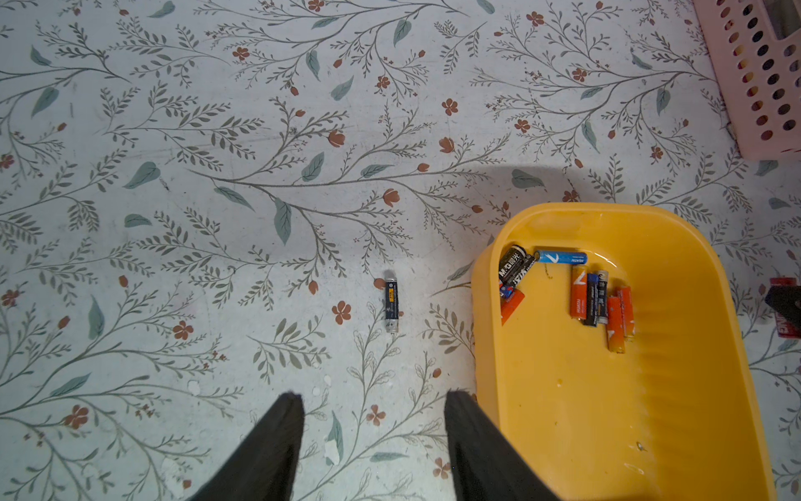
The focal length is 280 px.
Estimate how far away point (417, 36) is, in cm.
28.9
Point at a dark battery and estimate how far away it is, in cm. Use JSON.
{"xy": [590, 320], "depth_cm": 22.9}
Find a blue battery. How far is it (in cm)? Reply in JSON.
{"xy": [543, 256], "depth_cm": 23.9}
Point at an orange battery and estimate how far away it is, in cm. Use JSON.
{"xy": [615, 340], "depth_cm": 22.8}
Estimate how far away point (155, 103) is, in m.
0.26
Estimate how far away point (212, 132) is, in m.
0.26
